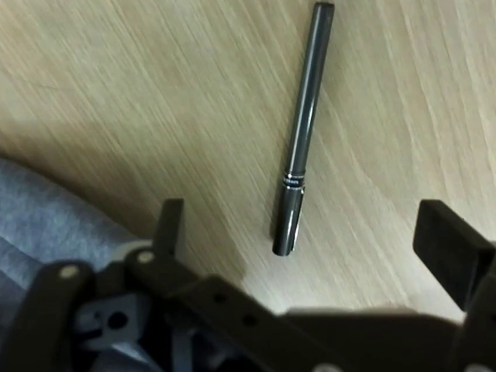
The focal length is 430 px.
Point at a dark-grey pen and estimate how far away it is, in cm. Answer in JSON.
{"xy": [293, 186], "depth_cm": 22.4}
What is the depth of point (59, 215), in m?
0.21
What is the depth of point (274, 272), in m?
0.26
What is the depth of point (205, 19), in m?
0.20
